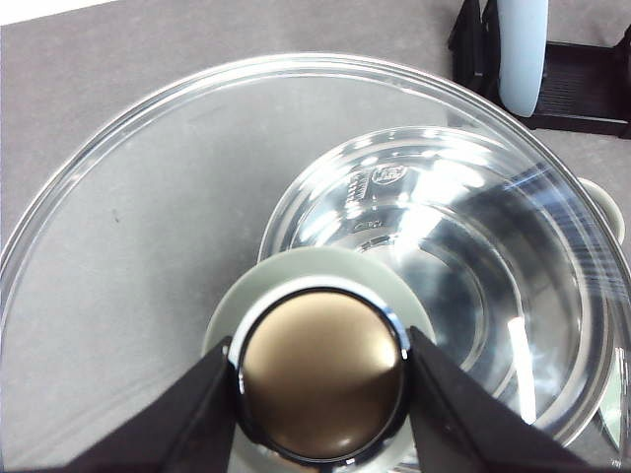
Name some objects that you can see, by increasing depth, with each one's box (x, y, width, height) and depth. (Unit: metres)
white cup: [579, 177, 47, 66]; 0.337 m
light blue object: [497, 0, 51, 117]; 0.362 m

